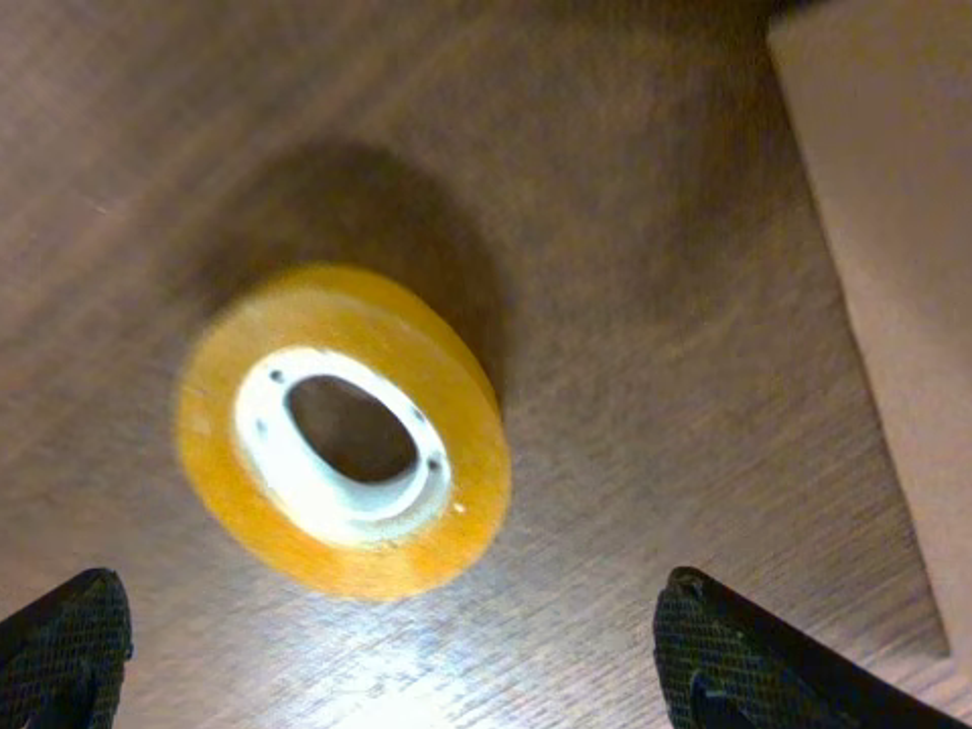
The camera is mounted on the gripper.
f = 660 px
In the plane at right angles to the fingers, the tool must move to align with the yellow tape roll at (343, 429) by 10 millimetres left and 5 millimetres up.
From the look of it, the yellow tape roll at (343, 429) is 128 millimetres from the camera.
